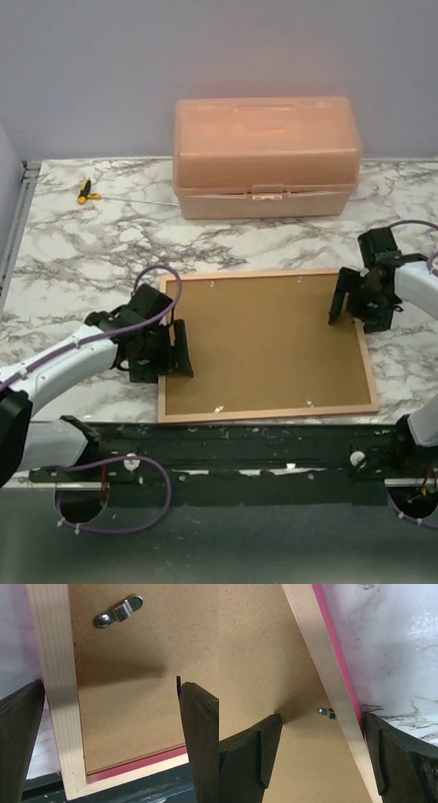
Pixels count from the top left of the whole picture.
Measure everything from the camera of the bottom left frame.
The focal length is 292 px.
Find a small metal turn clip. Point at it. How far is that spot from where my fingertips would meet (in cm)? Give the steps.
Where the fingertips would meet: pixel (113, 689), depth ≈ 14.9 cm
Small metal turn clip: pixel (118, 611), depth ≈ 13.3 cm
Forward = object depth - fingertip depth = 13.3 - 14.9 = -1.6 cm
Right of the fingertips ≈ 0.3 cm
Down from the fingertips ≈ -3.8 cm
Total distance = √(forward² + right² + down²) = √((-1.6)² + 0.3² + (-3.8)²) = 4.1 cm
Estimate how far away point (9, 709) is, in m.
0.103
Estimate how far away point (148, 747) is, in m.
0.209
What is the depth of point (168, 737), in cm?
21.1
